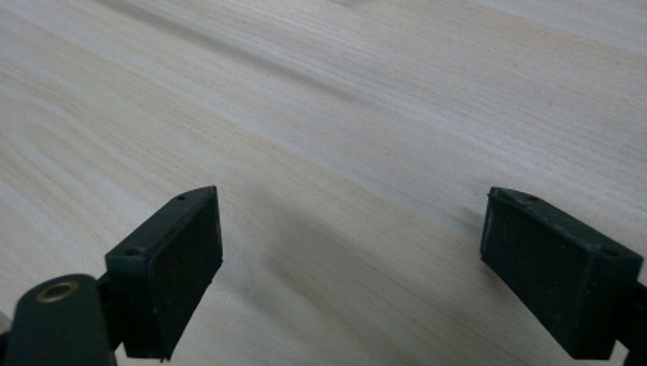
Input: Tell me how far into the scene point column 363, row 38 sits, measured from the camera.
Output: The estimated depth of point column 363, row 38 from the camera is 0.130m.
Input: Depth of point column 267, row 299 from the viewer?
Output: Point column 267, row 299 has a depth from the camera of 0.116m.
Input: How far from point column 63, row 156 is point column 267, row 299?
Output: Point column 267, row 299 and point column 63, row 156 are 0.113m apart.
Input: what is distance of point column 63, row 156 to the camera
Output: Along the camera's viewing axis, point column 63, row 156 is 0.146m out.
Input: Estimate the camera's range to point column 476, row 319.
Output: The camera depth at point column 476, row 319 is 0.103m.
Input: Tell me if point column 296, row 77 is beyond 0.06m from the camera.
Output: Yes.
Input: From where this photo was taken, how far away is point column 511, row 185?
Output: The distance from the camera to point column 511, row 185 is 0.109m.
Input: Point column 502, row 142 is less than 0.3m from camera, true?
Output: Yes.
